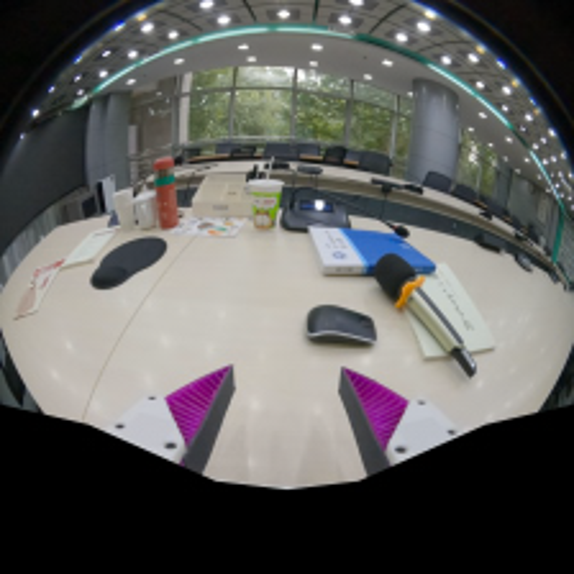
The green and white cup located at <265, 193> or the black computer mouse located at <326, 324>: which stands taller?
It's the green and white cup.
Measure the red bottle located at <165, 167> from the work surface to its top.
It stands 0.210m high.
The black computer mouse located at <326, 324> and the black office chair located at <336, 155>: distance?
About 2.888m.
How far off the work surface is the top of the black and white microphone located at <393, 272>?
Its top is 0.070m up.
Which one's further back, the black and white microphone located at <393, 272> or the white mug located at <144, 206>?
The farther one is the white mug.
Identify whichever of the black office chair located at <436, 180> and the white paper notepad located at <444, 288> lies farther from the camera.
The black office chair is deeper.
